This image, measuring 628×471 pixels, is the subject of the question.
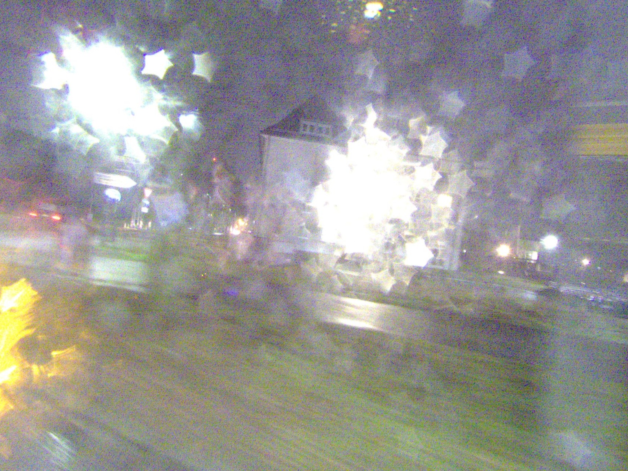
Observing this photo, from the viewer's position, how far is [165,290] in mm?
5808

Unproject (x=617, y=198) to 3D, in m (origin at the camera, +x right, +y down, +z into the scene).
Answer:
(1.97, -0.23, 2.56)

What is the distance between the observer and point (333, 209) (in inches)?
1698

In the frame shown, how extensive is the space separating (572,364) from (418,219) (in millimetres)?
38952

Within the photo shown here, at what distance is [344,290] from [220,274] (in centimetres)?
399

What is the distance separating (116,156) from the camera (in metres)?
17.4

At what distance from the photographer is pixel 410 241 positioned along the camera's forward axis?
144ft

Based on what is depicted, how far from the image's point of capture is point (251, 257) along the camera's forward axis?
18760 mm

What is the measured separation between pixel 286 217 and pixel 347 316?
34.9 m

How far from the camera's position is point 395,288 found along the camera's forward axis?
46.7 feet

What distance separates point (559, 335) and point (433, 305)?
3006 mm

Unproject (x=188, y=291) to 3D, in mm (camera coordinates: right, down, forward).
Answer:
(-2812, 1213, 8643)

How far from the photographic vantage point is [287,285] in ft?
37.9

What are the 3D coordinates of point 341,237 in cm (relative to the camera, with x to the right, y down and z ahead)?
(308, 21, 4313)

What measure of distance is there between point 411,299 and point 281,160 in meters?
32.8

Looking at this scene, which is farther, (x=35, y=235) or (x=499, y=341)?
(x=35, y=235)

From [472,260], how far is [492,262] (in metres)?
2.61

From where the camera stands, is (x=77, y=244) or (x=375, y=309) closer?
(x=77, y=244)

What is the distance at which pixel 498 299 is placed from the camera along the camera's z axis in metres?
16.1

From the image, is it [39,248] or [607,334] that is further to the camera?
[39,248]

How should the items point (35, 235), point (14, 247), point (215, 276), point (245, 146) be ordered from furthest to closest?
point (35, 235), point (14, 247), point (215, 276), point (245, 146)

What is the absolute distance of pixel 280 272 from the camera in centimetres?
1402

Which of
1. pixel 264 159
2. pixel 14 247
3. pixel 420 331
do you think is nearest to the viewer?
pixel 420 331
